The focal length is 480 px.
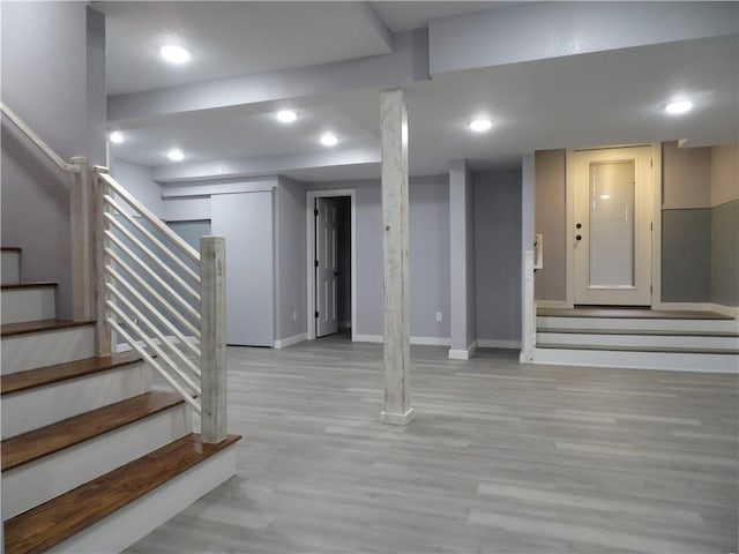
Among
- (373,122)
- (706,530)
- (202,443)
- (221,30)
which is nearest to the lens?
(706,530)

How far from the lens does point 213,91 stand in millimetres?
3584

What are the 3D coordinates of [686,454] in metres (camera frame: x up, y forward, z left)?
(-1.01, 2.73, -1.81)

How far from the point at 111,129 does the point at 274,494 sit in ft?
11.7

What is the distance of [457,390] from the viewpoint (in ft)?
13.7

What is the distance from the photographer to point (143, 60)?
3.23 metres

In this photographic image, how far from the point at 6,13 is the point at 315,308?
5226mm

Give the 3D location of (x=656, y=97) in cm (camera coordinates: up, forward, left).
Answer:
(132, 351, -211)

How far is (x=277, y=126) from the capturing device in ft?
15.8

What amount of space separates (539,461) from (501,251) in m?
4.05

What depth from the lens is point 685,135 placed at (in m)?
4.63

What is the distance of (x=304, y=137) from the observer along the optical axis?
5285mm

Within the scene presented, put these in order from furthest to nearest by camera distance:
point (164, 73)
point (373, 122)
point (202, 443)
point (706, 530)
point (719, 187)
point (719, 187) → point (373, 122) → point (164, 73) → point (202, 443) → point (706, 530)

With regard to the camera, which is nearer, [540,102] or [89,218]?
[89,218]

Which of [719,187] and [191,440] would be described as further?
[719,187]

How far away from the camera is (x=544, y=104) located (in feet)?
11.9

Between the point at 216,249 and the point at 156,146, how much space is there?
3.94 m

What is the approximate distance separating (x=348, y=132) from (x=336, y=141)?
0.43 m

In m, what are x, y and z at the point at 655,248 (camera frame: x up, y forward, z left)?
(0.37, 6.22, -3.72)

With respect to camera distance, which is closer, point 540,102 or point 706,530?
point 706,530

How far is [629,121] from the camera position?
4.13 m

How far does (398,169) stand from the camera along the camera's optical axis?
10.7ft

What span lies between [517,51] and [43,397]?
9.85ft
